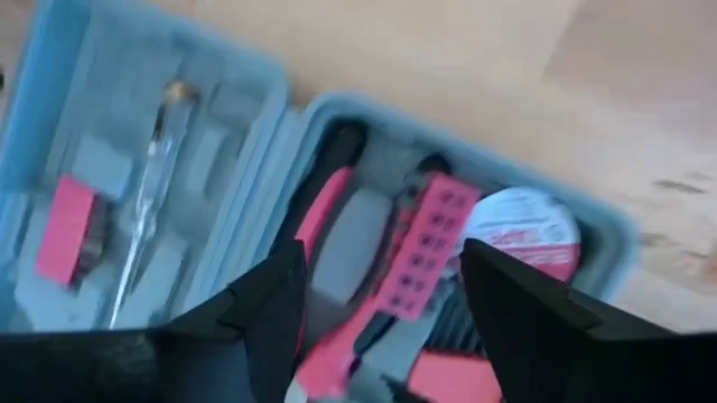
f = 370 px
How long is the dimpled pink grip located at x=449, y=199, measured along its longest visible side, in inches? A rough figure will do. I'd put the dimpled pink grip located at x=449, y=199 at 2 inches.
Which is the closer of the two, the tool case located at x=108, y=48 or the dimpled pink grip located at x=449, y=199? It looks like the dimpled pink grip is nearer.
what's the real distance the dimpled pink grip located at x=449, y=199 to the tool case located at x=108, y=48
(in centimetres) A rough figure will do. Estimated: 17 centimetres.
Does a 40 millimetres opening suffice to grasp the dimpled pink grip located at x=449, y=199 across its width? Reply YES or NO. YES
